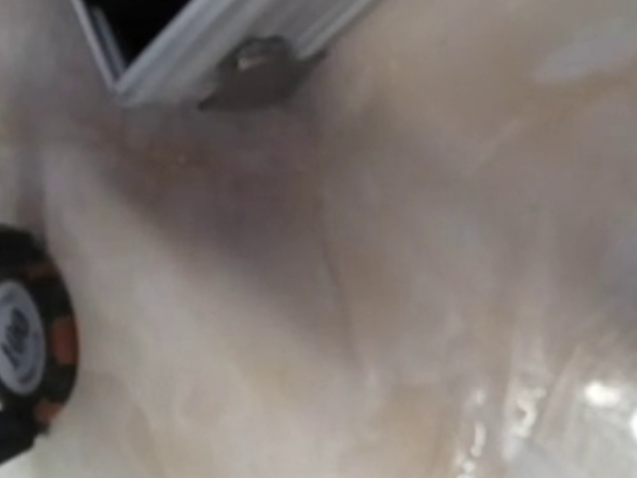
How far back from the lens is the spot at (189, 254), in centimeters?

~20.0 cm

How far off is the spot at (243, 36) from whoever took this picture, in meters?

~0.154 m

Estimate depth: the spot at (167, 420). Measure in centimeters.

~20.9 cm

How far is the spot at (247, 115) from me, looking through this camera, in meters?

~0.186 m

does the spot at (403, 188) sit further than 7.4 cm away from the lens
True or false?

True

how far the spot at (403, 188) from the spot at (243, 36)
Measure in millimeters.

~34 mm

